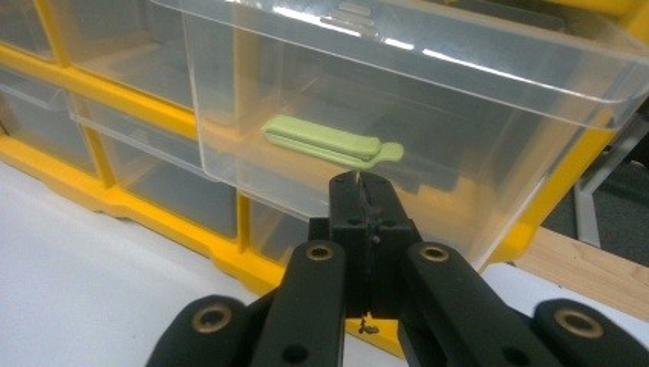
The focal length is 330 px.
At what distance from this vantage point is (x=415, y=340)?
0.231 ft

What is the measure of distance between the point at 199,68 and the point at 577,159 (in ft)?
0.51

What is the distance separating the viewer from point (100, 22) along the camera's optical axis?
17.5cm

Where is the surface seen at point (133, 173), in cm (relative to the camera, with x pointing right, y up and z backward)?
(-13.4, 0.7, -23.4)

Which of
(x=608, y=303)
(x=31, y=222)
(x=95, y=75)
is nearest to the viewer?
(x=95, y=75)

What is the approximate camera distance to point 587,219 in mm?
1309

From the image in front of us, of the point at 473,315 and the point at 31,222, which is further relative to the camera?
the point at 31,222

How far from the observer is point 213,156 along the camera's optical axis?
0.568 feet

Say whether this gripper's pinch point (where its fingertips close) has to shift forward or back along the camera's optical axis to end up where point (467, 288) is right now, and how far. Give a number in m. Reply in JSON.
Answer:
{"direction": "back", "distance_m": 0.050}

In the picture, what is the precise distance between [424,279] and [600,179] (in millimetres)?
1761

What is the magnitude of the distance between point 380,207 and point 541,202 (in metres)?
0.07

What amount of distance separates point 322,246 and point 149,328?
18.7 centimetres

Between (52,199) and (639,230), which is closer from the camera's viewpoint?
(52,199)

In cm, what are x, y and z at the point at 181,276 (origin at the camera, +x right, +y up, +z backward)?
(-10.1, -6.6, -23.6)

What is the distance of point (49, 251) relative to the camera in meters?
0.24

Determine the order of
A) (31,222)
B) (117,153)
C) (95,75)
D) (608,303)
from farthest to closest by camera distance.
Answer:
(608,303), (31,222), (117,153), (95,75)

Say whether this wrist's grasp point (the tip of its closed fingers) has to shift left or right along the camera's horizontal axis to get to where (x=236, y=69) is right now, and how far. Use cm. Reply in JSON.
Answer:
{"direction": "left", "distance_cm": 4.7}

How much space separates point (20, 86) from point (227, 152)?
0.16m

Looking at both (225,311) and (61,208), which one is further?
(61,208)

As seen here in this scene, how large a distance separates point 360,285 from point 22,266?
25.9 cm

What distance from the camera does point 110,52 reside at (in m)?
0.18

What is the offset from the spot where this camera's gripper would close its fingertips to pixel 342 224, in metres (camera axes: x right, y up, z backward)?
(-0.004, -0.004, 0.030)

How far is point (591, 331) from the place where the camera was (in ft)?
0.18

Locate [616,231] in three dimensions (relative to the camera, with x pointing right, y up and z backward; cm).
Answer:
(113.9, -19.1, -128.7)

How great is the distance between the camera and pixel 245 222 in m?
0.21

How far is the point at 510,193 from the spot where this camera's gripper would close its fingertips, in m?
0.06

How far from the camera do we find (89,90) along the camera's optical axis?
192mm
